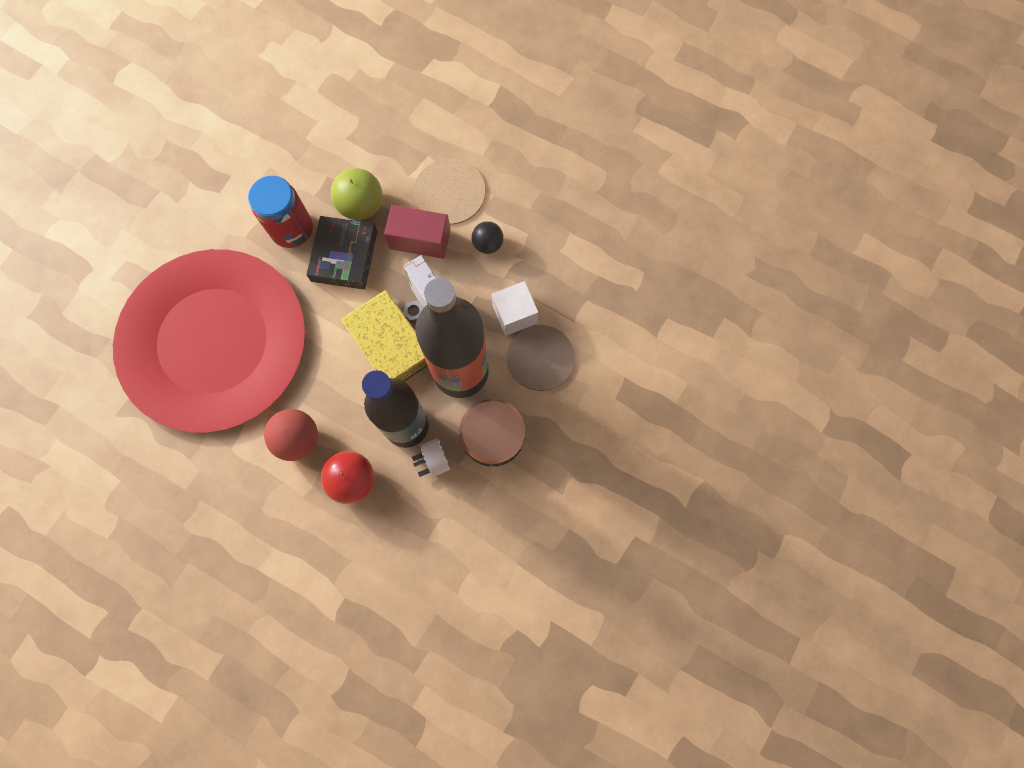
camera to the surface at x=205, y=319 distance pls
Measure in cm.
107.4
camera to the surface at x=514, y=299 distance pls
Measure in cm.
103.3
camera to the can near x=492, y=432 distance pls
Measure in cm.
100.3
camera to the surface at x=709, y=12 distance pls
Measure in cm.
119.1
